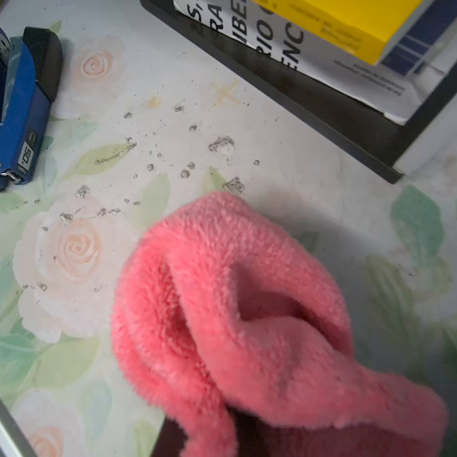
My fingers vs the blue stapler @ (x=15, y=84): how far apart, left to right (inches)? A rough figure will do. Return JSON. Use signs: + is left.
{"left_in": 6}
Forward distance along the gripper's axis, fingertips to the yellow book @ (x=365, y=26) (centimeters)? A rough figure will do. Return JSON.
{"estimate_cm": 7}
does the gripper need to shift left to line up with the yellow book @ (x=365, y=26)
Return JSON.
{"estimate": false}
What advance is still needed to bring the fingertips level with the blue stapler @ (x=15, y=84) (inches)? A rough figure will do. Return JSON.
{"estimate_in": 7}
